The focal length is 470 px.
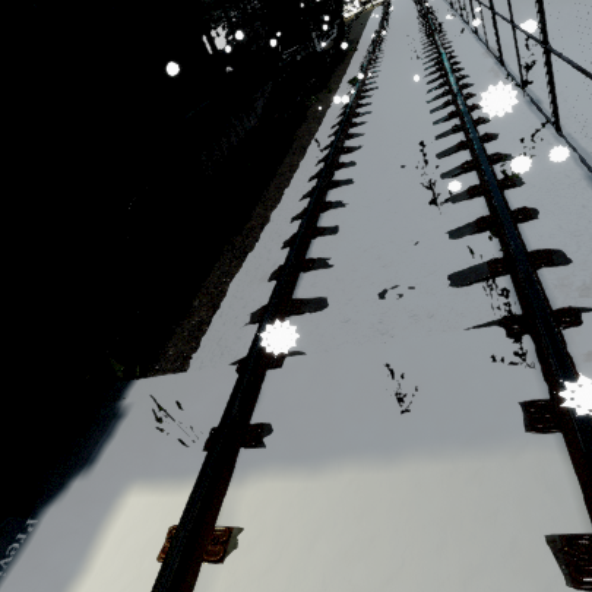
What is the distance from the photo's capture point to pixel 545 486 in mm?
2397

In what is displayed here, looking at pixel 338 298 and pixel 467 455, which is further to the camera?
pixel 338 298

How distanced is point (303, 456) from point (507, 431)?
1.19m

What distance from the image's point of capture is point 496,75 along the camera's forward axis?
28.1ft

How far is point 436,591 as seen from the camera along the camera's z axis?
2198 millimetres

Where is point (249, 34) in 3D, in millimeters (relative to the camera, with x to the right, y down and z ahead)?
(-1024, -5657, 9668)

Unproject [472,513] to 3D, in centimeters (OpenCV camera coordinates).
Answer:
(84, 104, 242)

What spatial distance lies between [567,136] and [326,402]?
4.47 m

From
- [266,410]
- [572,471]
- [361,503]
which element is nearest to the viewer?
[572,471]

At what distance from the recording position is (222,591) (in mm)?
2515

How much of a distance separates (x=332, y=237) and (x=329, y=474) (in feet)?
10.5

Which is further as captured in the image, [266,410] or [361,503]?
[266,410]

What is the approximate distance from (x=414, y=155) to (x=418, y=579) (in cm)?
576

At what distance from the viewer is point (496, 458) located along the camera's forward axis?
2.59m

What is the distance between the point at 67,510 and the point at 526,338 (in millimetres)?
3412

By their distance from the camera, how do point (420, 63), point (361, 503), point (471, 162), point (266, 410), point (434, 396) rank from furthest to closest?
point (420, 63) > point (471, 162) > point (266, 410) > point (434, 396) > point (361, 503)

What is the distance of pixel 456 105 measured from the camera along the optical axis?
303 inches

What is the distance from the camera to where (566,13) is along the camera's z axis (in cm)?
1151

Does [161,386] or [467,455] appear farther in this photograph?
[161,386]

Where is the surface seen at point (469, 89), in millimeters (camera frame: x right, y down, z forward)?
(3052, -3682, 8353)

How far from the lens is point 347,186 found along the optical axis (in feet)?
22.2

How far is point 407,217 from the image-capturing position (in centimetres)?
531

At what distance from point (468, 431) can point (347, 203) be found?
401 centimetres
